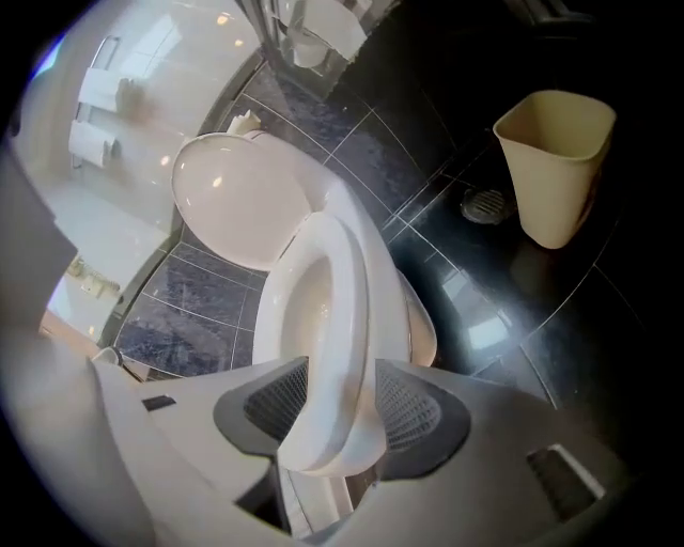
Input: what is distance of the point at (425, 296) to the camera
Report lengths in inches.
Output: approx. 19.6in
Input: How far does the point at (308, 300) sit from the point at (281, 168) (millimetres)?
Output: approx. 344mm
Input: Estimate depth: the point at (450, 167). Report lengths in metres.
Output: approx. 0.568m
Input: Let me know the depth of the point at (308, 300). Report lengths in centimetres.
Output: approx. 43.7cm
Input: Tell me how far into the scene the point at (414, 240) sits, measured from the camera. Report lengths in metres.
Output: approx. 0.610m
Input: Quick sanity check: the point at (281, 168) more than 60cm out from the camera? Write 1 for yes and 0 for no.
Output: 0
